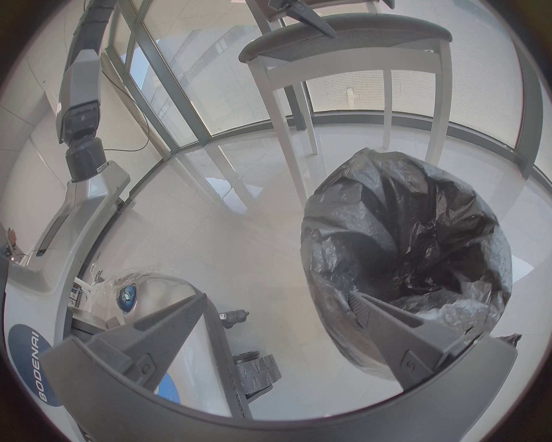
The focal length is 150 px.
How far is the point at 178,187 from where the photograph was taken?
110.7 centimetres

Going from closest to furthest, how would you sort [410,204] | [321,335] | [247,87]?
[410,204], [321,335], [247,87]

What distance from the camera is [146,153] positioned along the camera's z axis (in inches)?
87.65

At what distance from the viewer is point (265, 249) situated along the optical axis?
1.495 ft

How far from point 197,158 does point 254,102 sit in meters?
0.829

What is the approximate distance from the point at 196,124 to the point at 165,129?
4.181ft

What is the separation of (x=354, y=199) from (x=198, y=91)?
6.307ft

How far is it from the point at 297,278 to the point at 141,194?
2.480 meters

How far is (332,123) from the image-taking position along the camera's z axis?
81.6 centimetres

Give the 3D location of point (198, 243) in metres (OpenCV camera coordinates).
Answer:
(-0.334, 0.095, 0.591)

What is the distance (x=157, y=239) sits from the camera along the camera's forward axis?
2.446 ft

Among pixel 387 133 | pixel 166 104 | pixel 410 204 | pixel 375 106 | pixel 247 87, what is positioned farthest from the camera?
pixel 166 104

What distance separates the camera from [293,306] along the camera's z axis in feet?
1.057

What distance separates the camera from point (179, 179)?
124.4 centimetres

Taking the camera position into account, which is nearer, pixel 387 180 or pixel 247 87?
pixel 387 180

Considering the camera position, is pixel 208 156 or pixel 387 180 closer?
pixel 387 180

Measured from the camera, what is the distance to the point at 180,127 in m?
1.835

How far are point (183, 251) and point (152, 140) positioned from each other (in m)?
3.114

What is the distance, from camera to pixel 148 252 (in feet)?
2.296

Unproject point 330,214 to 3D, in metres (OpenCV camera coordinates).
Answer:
(0.056, -0.006, 0.145)

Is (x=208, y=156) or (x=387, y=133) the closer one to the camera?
(x=387, y=133)

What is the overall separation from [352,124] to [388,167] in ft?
2.756

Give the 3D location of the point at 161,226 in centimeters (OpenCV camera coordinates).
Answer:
(-74.5, 3.8, 82.1)
